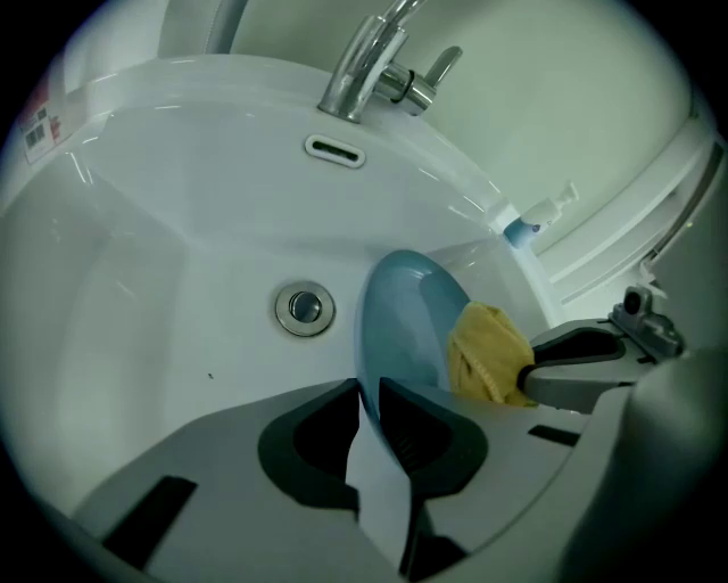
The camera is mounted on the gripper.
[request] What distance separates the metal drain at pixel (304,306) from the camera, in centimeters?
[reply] Approximately 17.3 cm
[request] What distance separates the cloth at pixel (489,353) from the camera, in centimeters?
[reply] Approximately 11.2 cm
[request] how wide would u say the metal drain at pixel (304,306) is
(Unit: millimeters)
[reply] Approximately 62 mm
